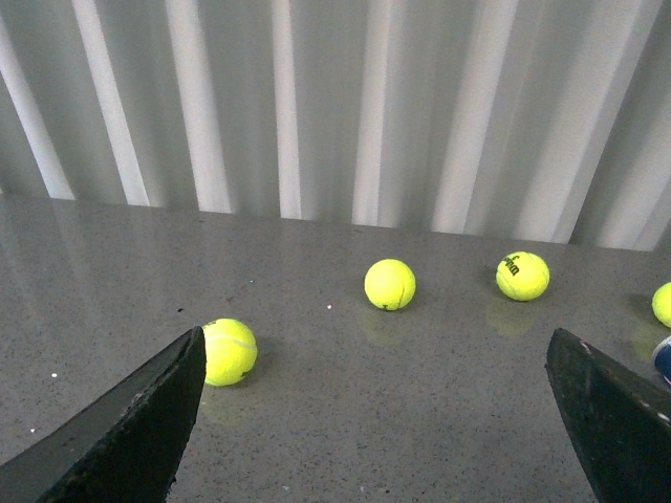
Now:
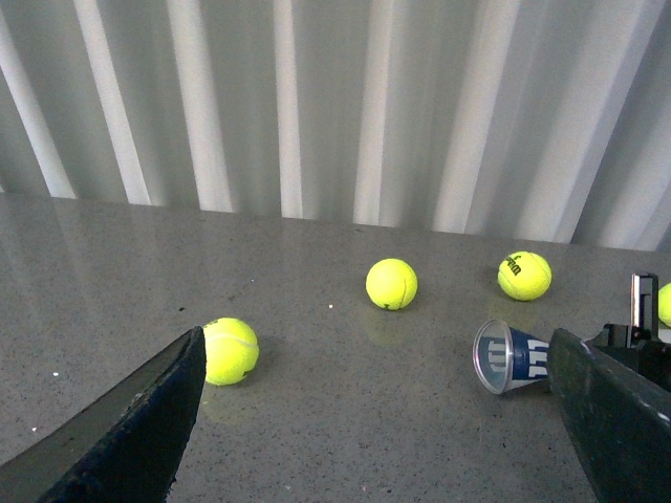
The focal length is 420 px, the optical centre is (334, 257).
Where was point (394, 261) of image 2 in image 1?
[393, 261]
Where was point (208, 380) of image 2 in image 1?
[207, 381]
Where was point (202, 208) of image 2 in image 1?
[201, 209]
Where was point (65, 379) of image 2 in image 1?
[64, 380]
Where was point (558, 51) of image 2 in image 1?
[555, 52]
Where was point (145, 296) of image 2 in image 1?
[143, 297]
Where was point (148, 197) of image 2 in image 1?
[147, 198]
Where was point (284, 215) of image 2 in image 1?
[283, 216]
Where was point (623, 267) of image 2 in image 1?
[621, 267]
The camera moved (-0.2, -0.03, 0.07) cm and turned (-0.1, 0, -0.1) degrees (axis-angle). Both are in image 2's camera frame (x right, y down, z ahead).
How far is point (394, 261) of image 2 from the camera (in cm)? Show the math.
Match in image 1: (393, 261)
Lens distortion: small
With the camera's turn undone = (393, 261) rotated by (0.1, 0, 0.1) degrees = (393, 260)
Disparity in x = 393 - 394 = -1 px, too small to triangulate
Depth by eye ≈ 54.3 cm
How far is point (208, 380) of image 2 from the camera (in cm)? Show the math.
Match in image 1: (207, 381)
Lens distortion: small
With the camera's turn undone = (207, 381) rotated by (0.1, 0, 0.1) degrees = (207, 380)
Disparity in x = 207 - 208 = -1 px, too small to triangulate
Depth by eye ≈ 42.7 cm
